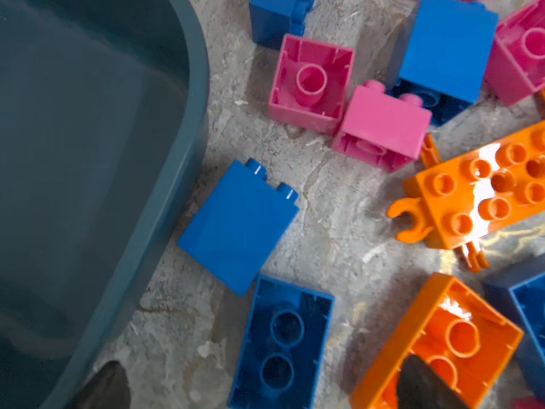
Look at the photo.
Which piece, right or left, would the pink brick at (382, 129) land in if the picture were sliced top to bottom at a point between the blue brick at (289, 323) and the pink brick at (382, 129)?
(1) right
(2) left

1

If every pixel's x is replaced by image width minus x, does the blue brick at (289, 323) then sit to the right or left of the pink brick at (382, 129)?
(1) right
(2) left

1

